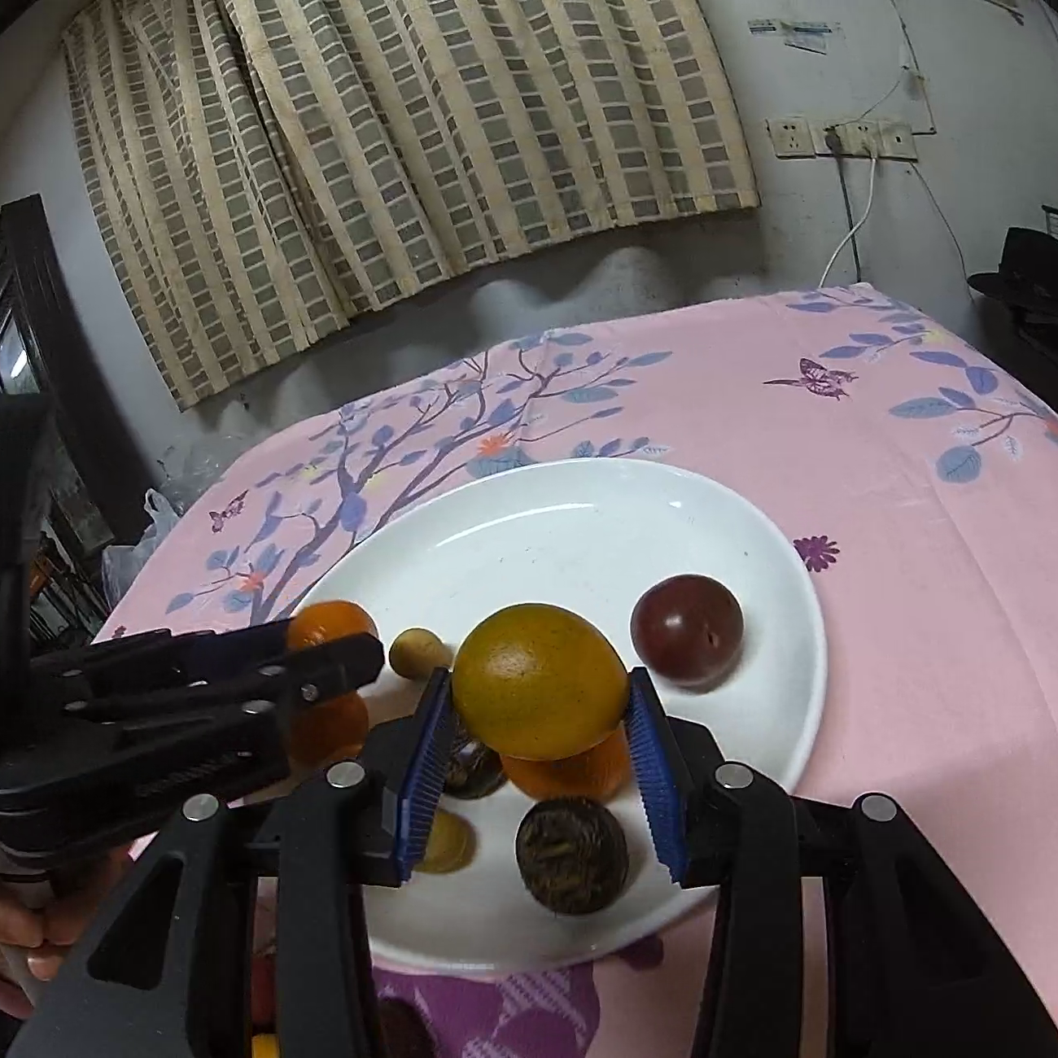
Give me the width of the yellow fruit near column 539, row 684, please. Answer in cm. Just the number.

3.7

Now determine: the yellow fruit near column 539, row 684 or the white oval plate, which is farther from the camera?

white oval plate

